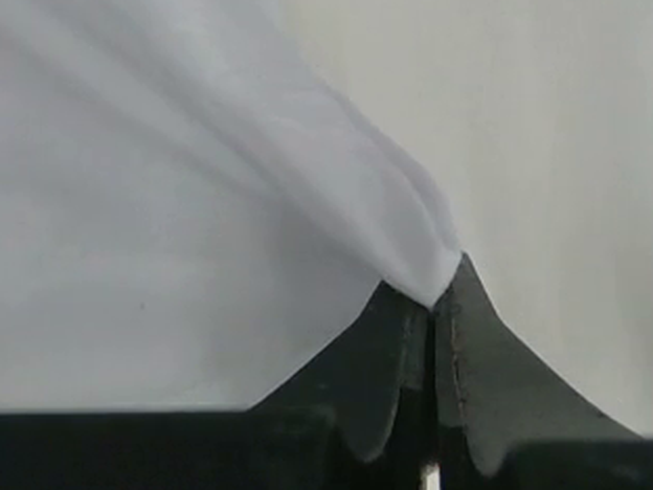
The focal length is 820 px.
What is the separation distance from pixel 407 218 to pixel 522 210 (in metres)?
0.324

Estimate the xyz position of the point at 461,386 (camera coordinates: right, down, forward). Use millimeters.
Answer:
(14, 15, 86)

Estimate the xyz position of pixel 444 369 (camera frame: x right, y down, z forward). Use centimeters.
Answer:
(1.3, 1.4, 9.2)

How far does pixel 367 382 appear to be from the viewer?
89 mm

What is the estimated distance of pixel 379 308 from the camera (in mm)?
114

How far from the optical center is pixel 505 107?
446 millimetres

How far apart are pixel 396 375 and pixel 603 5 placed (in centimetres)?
45.1

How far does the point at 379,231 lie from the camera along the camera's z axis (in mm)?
136

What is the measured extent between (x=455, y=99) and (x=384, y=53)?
47 millimetres

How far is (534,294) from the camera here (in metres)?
0.443

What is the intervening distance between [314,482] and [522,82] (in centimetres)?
43.9

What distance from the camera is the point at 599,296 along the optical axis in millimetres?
459

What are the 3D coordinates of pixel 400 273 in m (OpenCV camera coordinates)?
(0.012, 0.004, 0.128)

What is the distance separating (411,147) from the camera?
0.424m

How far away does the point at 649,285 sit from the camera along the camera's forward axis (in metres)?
0.473

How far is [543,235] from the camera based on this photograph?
1.472 feet
